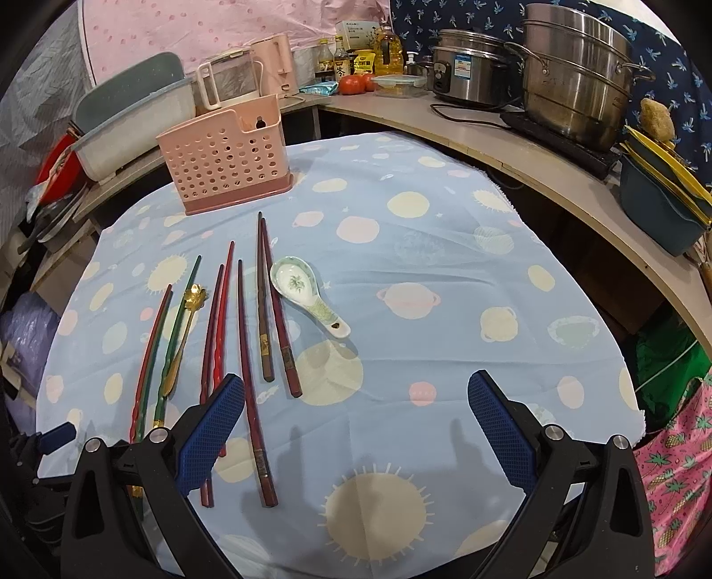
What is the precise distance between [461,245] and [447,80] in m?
0.679

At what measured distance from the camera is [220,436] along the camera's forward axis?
0.270 ft

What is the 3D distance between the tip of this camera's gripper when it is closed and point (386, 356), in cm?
7.6

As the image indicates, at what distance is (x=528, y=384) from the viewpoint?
176 mm

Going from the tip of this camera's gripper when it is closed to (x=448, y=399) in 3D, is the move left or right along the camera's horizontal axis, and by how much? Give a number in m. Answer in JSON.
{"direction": "right", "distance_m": 0.062}

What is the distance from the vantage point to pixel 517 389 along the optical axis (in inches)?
6.90

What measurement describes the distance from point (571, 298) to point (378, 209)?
0.816ft

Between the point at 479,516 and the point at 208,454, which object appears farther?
the point at 479,516

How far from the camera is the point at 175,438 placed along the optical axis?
0.062 metres

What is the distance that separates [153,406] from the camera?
17.8 centimetres

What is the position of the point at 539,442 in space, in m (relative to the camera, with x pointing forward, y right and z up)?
(0.062, 0.055, -0.043)

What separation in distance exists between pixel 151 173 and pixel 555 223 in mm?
960

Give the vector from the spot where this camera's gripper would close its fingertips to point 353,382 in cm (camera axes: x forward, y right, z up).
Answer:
(6.1, -0.5, -2.2)

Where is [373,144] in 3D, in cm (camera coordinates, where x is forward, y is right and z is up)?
(49.6, 3.1, 31.2)

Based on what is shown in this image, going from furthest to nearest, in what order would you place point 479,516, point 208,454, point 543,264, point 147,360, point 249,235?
point 249,235
point 543,264
point 147,360
point 479,516
point 208,454

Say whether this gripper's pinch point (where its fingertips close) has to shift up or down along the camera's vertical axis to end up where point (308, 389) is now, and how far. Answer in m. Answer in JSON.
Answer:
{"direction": "down", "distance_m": 0.028}

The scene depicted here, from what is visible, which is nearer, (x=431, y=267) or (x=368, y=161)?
(x=431, y=267)

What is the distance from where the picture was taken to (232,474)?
0.485ft

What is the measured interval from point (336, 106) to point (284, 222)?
560mm

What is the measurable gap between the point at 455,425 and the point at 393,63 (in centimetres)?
111.3

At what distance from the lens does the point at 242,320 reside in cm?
22.9

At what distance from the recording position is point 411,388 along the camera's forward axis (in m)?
0.185

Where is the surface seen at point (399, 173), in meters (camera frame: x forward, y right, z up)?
(0.390, 0.063, 0.194)

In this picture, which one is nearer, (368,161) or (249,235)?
(249,235)

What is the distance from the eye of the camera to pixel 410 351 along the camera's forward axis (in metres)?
0.204

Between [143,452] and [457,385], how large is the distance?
0.188 meters

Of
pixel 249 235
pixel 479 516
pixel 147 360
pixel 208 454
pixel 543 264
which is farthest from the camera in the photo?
pixel 249 235
